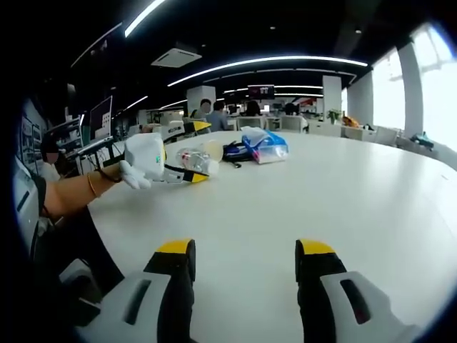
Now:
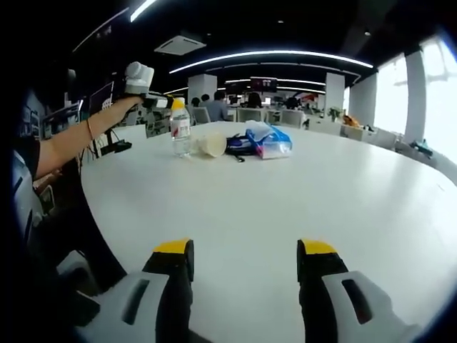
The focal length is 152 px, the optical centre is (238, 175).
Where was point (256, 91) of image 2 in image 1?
[255, 99]
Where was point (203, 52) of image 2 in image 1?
[199, 63]
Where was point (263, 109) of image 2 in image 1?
[263, 117]
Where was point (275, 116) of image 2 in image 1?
[275, 122]
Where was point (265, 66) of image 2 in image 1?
[262, 73]
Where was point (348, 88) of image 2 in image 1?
[345, 90]
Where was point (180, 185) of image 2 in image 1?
[177, 192]
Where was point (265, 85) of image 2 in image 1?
[263, 92]
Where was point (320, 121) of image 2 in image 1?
[320, 124]
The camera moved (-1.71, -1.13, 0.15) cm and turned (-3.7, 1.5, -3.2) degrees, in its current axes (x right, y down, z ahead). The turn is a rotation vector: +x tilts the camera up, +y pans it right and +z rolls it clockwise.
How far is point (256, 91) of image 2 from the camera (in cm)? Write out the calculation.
Same point in image 1: (255, 99)
Lens distortion: too large to triangulate
Depth by eye: about 338.8 cm
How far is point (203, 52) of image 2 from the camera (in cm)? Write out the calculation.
Same point in image 1: (199, 63)
Lens distortion: too large to triangulate
Depth by eye: about 372.1 cm
